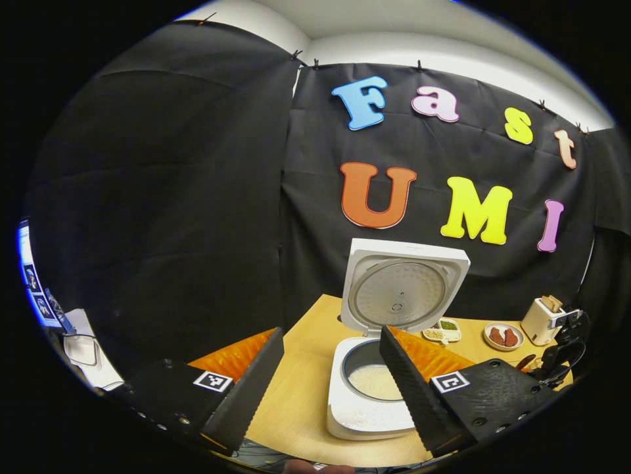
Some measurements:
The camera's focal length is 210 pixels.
Range to pixel <425, 94> in centimetres?

63.8 centimetres

What is the distance between the camera and pixel <486, 289> in centimetres?

68.5 centimetres

What's the camera depth reading for pixel <516, 284> in centimetres?

62.2 centimetres

What's the depth to pixel <259, 89> in centimetres?

64.6 centimetres

What distance is pixel <254, 323> from the camera at in centimetres?

86.2 centimetres

Who's closer to the camera, pixel <288, 232> or pixel <305, 319>?

Pixel <305, 319>

